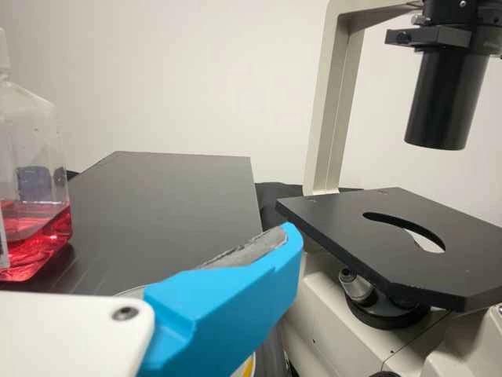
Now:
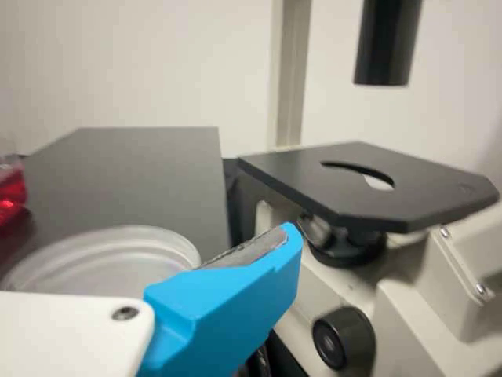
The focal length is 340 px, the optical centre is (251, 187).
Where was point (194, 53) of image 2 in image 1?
[228, 82]
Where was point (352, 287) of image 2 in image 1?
[394, 351]
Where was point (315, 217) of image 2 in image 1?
[358, 274]
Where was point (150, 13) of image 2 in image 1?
[189, 42]
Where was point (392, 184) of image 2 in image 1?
[442, 245]
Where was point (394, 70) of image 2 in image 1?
[451, 135]
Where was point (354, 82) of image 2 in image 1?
[407, 140]
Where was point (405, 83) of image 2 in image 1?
[462, 147]
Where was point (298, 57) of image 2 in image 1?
[342, 104]
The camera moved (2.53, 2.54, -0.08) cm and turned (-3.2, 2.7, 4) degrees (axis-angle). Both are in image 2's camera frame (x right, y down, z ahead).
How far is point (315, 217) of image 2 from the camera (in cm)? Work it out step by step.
Same point in image 1: (358, 274)
Lens distortion: small
With the camera's turn undone = (358, 274) rotated by (3.2, -2.7, -4) degrees = (344, 246)
Parallax in x = 344 - 315 = 29 px
Pixels from centre = 344 - 251 = 93 px
Depth = (focal length × move right - pixels from centre × move ahead) / parallax = (340 × 2.53 - 93 × (-0.08)) / 29 = (860.2 - (-7.44)) / 29 = 867.64 / 29 = 29.9 cm
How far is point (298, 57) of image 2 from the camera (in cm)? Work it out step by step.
Same point in image 1: (342, 104)
Lens distortion: small
With the camera's turn undone = (342, 104) rotated by (3.2, -2.7, -4) degrees = (320, 79)
Parallax in x = 320 - 298 = 22 px
Pixels from centre = 320 - 251 = 69 px
Depth = (focal length × move right - pixels from centre × move ahead) / parallax = (340 × 2.53 - 69 × (-0.08)) / 22 = (860.2 - (-5.52)) / 22 = 865.72 / 22 = 39.4 cm
